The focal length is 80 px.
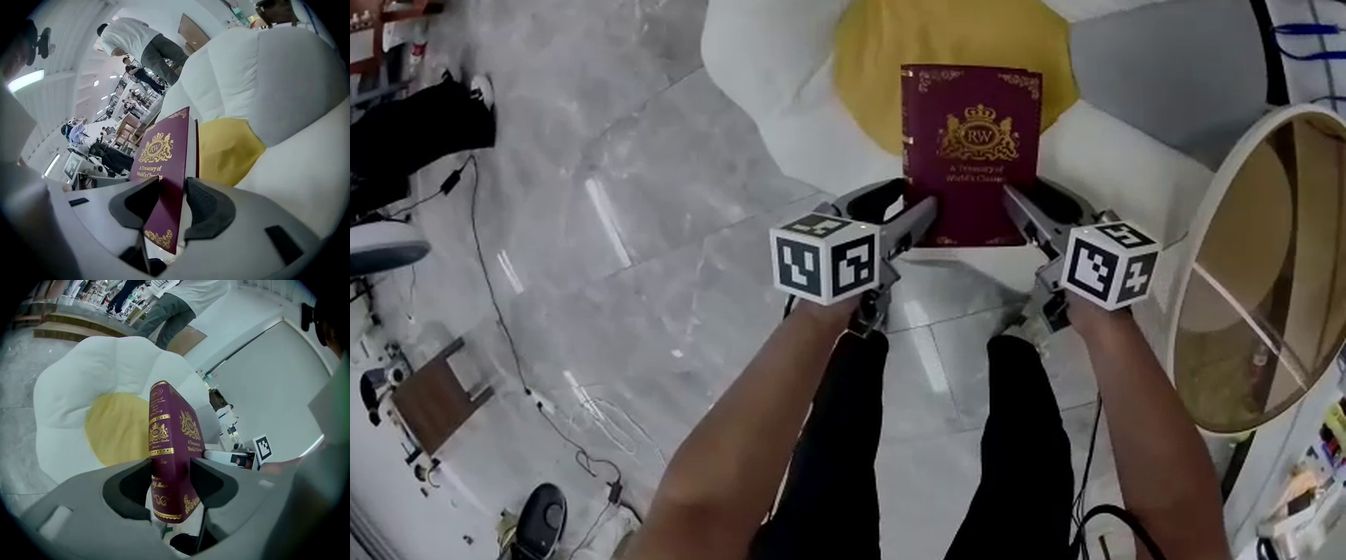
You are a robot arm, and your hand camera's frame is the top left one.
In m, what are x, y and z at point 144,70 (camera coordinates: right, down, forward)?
(-0.856, -1.888, 1.881)

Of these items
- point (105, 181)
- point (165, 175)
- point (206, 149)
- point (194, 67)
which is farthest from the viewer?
point (194, 67)

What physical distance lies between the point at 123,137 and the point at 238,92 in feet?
8.20

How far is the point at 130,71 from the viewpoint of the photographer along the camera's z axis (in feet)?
5.62

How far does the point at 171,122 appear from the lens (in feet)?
0.45

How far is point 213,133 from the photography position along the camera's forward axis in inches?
12.60

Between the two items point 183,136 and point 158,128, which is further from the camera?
point 158,128

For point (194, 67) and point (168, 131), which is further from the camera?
point (194, 67)

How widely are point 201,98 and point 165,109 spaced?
0.27 metres

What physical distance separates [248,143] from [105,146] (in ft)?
6.04

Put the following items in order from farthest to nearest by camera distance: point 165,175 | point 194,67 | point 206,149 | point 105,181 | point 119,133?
point 119,133
point 194,67
point 206,149
point 105,181
point 165,175

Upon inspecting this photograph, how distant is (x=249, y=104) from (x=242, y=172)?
0.707 ft

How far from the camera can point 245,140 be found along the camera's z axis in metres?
0.21

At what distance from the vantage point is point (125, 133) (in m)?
2.04

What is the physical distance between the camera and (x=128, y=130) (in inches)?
78.21

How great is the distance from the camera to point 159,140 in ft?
0.44

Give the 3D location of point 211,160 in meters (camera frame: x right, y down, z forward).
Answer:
(0.122, 0.076, 0.255)

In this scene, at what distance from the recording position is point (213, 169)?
0.766ft

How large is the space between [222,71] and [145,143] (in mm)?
369

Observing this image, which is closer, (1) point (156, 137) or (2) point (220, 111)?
(1) point (156, 137)

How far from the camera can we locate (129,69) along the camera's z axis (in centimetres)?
167.1

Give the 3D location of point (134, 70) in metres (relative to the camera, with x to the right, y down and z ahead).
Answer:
(-1.054, -1.779, 1.717)

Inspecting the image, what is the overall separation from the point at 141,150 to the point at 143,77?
105.41 inches
